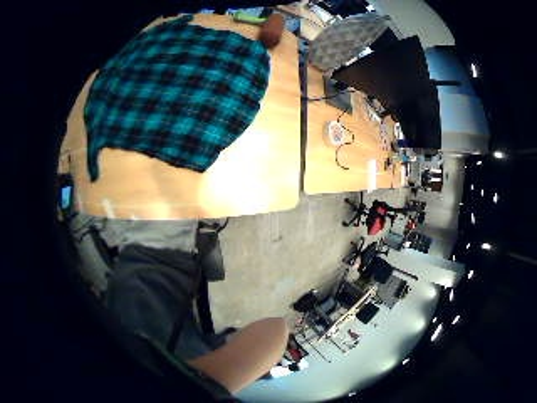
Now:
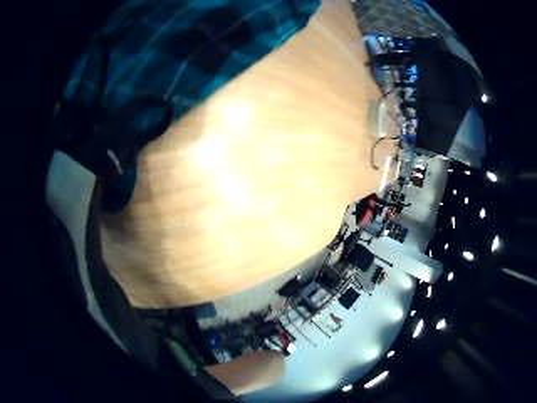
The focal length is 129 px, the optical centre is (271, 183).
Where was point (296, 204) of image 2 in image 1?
[258, 174]
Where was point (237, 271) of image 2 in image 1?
[236, 198]
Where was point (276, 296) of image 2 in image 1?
[291, 311]
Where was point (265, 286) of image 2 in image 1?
[280, 298]
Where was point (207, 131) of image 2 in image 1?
[229, 151]
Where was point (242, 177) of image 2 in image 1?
[238, 162]
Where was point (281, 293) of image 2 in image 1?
[296, 307]
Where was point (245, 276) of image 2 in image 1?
[239, 202]
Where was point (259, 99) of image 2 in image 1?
[241, 142]
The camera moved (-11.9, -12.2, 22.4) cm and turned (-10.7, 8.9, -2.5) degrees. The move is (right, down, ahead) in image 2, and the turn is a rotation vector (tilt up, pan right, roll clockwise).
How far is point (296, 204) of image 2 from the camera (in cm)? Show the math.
Same point in image 1: (258, 174)
Lens distortion: small
Without the rotation = (258, 174) rotated by (10.7, -8.9, 2.5) degrees = (237, 147)
Disparity in x = 237 - 296 = -59 px
Pixels from centre = 237 - 271 = -34 px
Depth = (focal length * move right - pixels from centre * move ahead) / disparity = (129 * (-11.9) - (-34) * 22.4) / (-59) = (-1535.1 - (-761.6)) / (-59) = -773.5 / (-59) = 13.1 cm
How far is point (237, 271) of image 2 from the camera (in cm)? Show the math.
Same point in image 1: (236, 198)
Lens distortion: too large to triangulate
Depth by eye ~ 11.8 cm
